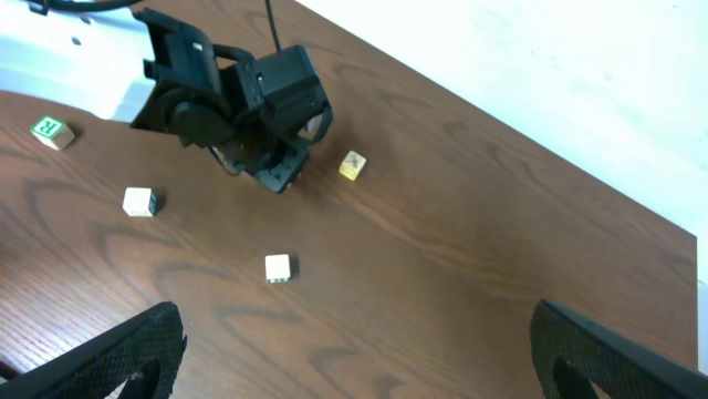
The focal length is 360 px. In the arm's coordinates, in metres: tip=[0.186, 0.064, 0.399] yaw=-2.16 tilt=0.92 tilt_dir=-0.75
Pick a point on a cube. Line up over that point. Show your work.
Cube: at (277, 261)
Going straight down, the gripper lands at: (281, 371)
Offset right in the image: about -0.020 m
Offset up in the image: about 0.132 m
Image right, in the arm's axes = (cos(yaw), sin(yaw)) = (cos(-2.16), sin(-2.16)) = (-0.556, -0.831)
Image up, in the arm's axes = (-sin(yaw), cos(yaw)) = (0.831, -0.556)
Move = offset right * image right + offset up * image up = -0.020 * (-0.556, -0.831) + 0.132 * (0.831, -0.556) = (0.121, -0.057) m
New position = tip + move = (0.186, 0.064) + (0.121, -0.057) = (0.307, 0.007) m
Distance to move = sqrt(0.121^2 + (-0.057)^2) = 0.134 m
Lined up already (within 0.02 m)? 0.134 >= 0.02, so no
